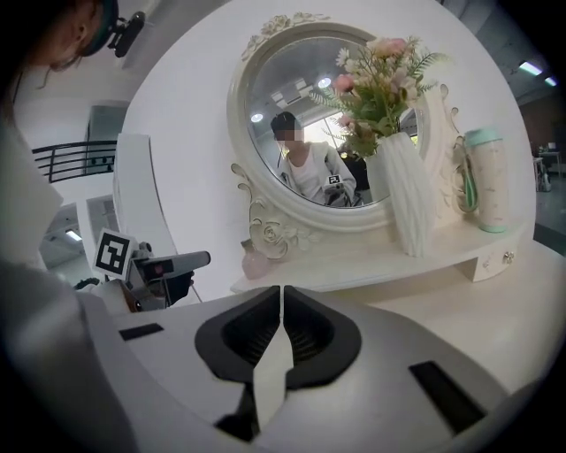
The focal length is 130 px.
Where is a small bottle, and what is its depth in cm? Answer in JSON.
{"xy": [256, 264], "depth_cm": 34.9}
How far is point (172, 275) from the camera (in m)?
0.168
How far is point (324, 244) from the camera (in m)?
0.328
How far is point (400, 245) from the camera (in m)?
0.236
